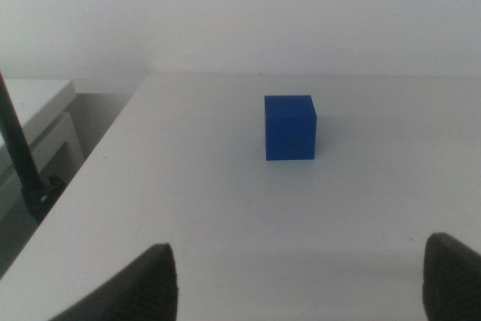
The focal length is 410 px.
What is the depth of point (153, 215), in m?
0.36
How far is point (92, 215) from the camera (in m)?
0.36
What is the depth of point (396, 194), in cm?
39.0
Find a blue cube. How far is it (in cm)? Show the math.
Pixel: (290, 127)
Opposite edges: (290, 96), (291, 159)
Size in the image = √((291 - 290)² + (159 - 96)²) = 63 px
True size ≈ 6.7 cm
Distance = focal length × true size / size in the image = 410 × 6.7 / 63 = 43.6 cm
